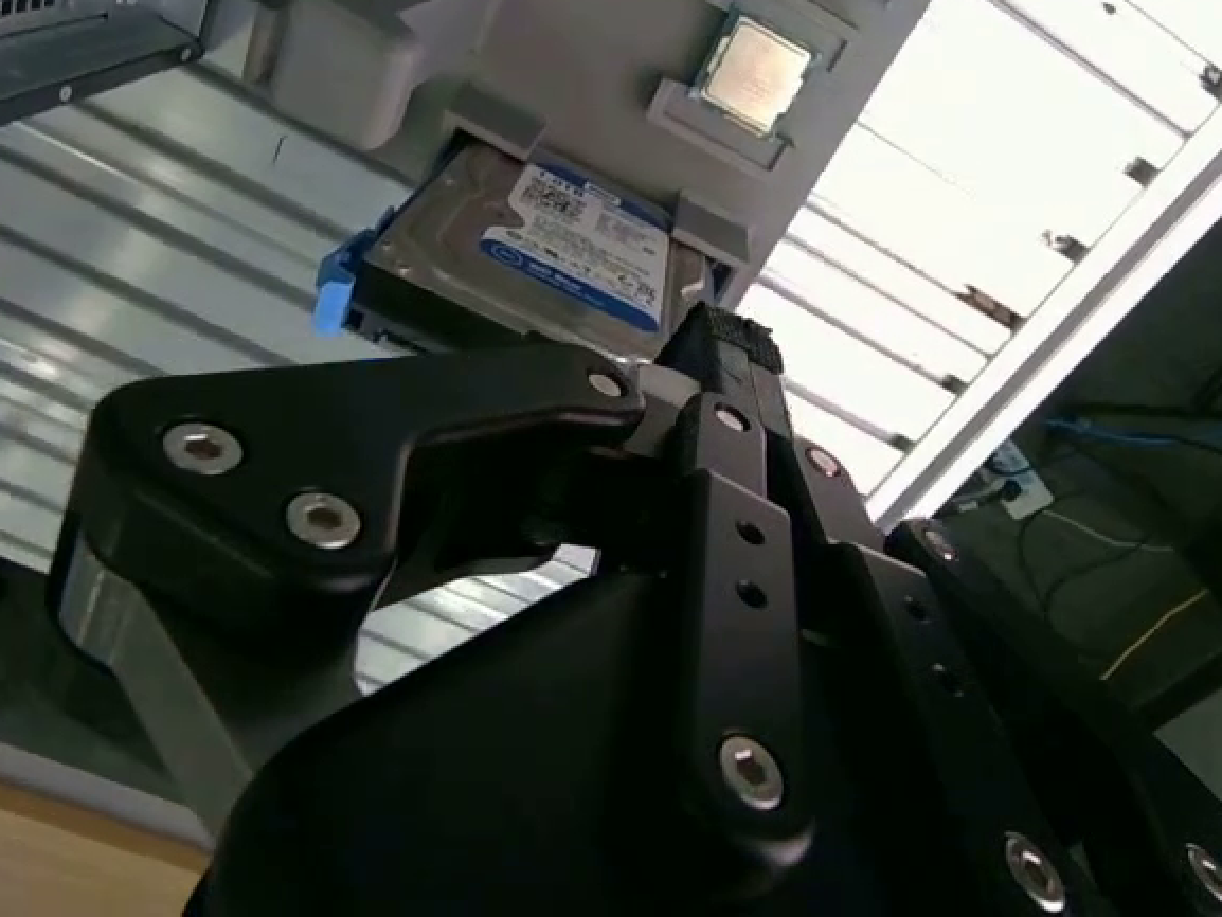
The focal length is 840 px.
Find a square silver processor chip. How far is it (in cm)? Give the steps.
Pixel: (759, 68)
Edge pixels: (732, 116), (777, 34)
Size in pixels = sqrt((777 - 732)^2 + (116 - 34)^2) = 94 px
True size ≈ 3.3 cm
Distance = focal length * true size / size in pixels = 840 * 3.3 / 94 = 29.5 cm
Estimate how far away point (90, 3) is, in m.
0.275
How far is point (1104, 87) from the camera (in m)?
0.329
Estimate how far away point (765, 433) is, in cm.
13.7
